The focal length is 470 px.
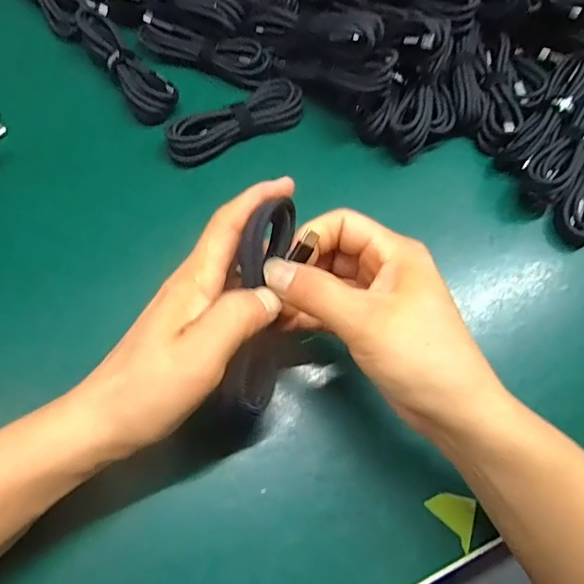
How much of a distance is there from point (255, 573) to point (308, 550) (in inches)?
1.22

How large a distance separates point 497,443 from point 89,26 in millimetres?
414

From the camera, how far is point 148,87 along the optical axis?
0.358 meters

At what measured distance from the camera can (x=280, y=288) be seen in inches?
8.63

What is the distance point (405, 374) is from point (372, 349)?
0.017m

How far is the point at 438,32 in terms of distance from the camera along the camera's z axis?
0.324m

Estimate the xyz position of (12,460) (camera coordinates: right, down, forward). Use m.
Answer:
(-0.116, 0.070, 0.194)

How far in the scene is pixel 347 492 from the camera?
27.2 centimetres

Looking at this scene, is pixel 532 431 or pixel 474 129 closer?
pixel 532 431

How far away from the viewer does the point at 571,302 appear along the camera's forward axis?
35.2 centimetres

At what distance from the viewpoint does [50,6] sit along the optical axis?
0.396m

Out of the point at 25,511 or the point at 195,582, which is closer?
the point at 25,511

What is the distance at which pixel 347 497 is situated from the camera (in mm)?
271

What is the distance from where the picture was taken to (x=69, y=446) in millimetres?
196

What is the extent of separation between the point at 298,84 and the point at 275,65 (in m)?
0.027

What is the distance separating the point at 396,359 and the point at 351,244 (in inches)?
2.58

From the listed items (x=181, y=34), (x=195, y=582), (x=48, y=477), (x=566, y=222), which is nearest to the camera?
(x=48, y=477)

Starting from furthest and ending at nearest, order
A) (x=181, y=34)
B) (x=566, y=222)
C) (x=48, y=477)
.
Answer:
1. (x=181, y=34)
2. (x=566, y=222)
3. (x=48, y=477)

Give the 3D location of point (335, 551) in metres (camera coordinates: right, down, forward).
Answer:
(0.024, 0.144, 0.261)

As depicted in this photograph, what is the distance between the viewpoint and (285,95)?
1.222 feet

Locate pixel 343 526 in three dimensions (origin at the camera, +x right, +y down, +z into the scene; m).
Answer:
(0.029, 0.133, 0.265)

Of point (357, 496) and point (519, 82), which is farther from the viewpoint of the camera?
point (519, 82)
